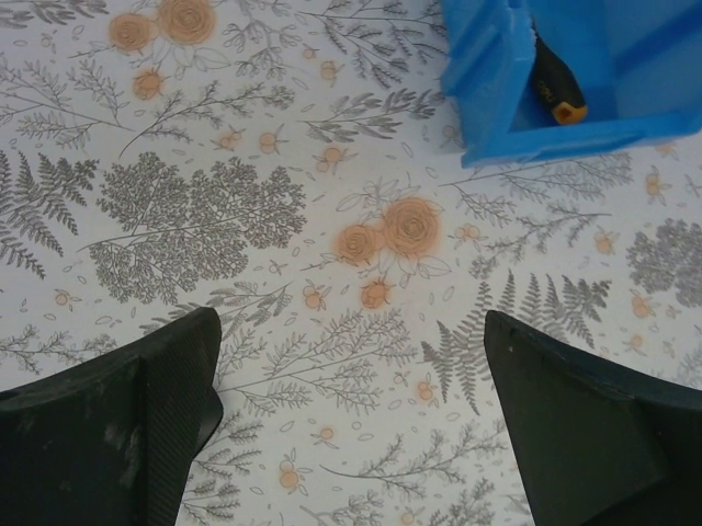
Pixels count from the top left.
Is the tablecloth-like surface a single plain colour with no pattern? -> No, it is covered with a printed pattern of plants and flowers.
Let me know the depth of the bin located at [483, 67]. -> 25.3 cm
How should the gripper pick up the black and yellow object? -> Grasp it gently around its rounded body.
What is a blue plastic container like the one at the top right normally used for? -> It is normally used for storing and sorting small items.
